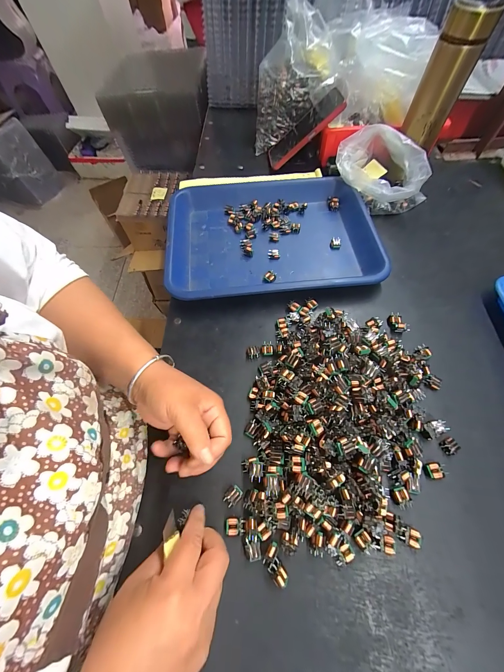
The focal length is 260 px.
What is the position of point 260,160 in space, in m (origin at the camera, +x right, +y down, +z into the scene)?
(0.019, -0.387, 0.572)

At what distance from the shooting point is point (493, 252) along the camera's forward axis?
433mm

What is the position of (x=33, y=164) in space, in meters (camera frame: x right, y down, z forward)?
(-1.179, -0.923, 1.401)

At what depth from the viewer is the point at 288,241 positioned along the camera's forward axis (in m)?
0.453

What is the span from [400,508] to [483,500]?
0.299 ft

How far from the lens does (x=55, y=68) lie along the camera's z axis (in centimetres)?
146.9

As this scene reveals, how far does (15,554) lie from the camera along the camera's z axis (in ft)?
0.473

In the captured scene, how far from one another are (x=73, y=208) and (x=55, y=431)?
1.964 meters

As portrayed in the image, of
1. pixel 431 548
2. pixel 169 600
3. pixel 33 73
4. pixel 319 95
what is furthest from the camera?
pixel 33 73

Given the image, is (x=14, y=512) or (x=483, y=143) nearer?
(x=14, y=512)

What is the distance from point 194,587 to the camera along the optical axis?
20.3 centimetres

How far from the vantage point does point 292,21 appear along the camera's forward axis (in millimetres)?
471

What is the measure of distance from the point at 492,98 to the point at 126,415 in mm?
855

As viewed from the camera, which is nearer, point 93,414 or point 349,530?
point 93,414

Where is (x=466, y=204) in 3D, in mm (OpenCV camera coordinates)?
(402, -246, 487)

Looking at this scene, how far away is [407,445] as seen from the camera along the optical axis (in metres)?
0.283

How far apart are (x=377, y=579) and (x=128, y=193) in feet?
3.417

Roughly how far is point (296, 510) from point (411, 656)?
0.144m

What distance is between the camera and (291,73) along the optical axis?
491 mm

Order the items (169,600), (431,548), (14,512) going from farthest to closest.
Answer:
(431,548)
(169,600)
(14,512)

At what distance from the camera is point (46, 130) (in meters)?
1.570

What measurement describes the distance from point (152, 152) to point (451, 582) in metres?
1.111

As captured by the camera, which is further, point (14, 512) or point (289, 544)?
point (289, 544)
